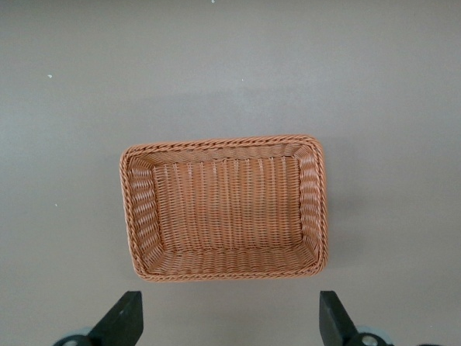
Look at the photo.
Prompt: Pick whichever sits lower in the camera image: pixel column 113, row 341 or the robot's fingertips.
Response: Pixel column 113, row 341.

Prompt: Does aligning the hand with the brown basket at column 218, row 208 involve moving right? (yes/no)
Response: No.

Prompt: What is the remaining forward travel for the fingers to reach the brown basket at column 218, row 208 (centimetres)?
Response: Around 40.2 cm.

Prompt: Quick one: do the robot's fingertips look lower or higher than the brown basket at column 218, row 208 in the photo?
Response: Lower.

